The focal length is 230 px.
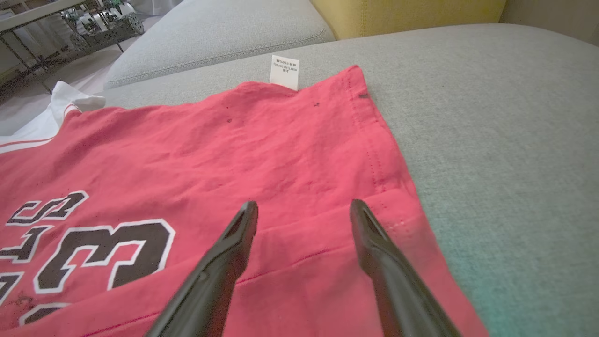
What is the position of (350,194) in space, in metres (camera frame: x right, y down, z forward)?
(0.027, 0.004, 0.126)

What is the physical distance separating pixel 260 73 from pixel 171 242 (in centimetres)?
20.8

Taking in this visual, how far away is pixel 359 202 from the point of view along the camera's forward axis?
0.100m

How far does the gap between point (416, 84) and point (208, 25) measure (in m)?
0.546

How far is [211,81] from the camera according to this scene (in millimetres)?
264

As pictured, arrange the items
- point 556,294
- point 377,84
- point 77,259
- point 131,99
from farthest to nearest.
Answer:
point 131,99 > point 377,84 > point 77,259 > point 556,294

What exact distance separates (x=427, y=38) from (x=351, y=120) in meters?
0.220

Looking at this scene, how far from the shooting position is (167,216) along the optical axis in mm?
133

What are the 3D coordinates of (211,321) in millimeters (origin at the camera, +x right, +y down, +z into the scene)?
(-24, 36, 61)

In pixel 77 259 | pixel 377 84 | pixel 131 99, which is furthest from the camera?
pixel 131 99

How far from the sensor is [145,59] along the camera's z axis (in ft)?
1.607

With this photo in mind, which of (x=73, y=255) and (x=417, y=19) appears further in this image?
(x=417, y=19)

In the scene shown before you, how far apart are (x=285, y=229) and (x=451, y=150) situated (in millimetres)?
118

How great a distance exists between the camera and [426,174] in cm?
13.8

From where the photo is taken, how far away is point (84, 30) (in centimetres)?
214.5

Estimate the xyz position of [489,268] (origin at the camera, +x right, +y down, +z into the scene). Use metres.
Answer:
(0.088, 0.038, 0.105)

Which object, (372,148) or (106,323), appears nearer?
(106,323)

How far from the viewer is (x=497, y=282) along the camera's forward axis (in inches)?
3.98

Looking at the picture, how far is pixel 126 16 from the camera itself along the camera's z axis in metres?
2.236

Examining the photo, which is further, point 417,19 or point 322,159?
point 417,19

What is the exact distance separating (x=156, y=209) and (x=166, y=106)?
0.111 m

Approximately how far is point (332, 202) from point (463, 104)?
14.0cm

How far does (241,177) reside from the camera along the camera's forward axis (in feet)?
0.467
